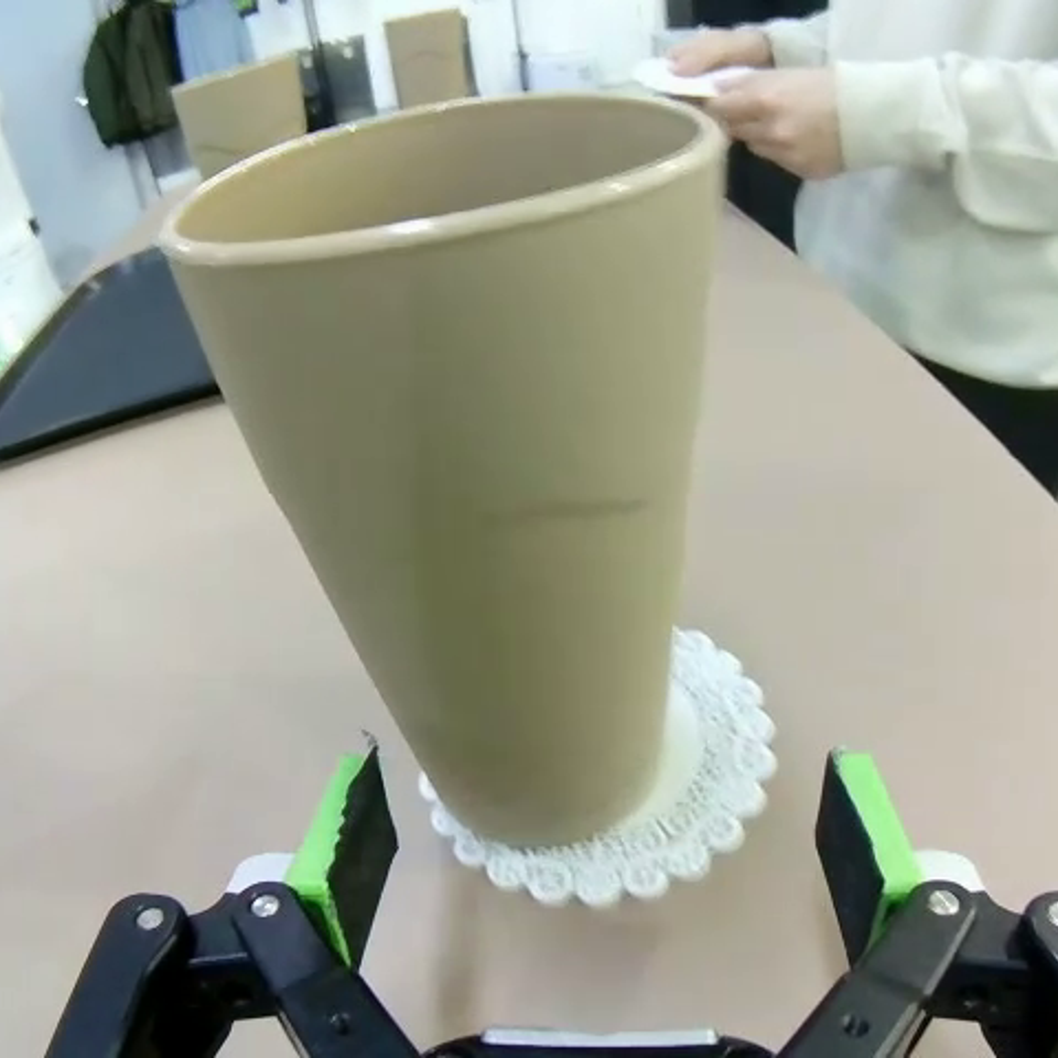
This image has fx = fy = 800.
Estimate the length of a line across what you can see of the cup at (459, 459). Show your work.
Physical span ≈ 6.8 cm
Endpoints: (244, 437), (687, 483)
Apparent span = √((687 - 244)² + (483 - 437)²) = 445 px
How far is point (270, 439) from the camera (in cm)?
10.4
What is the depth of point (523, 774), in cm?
15.8
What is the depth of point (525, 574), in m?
0.115
